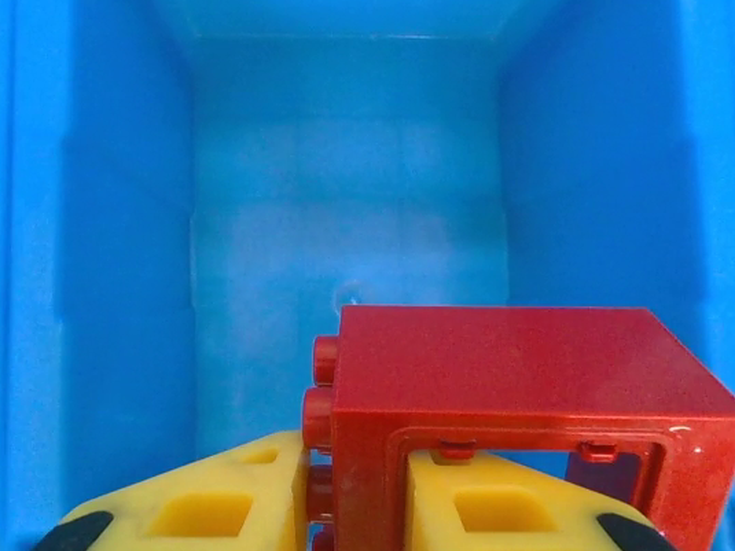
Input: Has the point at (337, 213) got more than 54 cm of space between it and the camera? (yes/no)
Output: no
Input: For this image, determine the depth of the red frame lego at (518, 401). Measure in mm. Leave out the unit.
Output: 74
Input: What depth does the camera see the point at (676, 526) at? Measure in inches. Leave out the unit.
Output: 3.2
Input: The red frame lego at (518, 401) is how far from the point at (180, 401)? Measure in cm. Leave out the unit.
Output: 14.3
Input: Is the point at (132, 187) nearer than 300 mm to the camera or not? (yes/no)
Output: yes
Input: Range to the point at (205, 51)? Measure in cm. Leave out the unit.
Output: 20.8
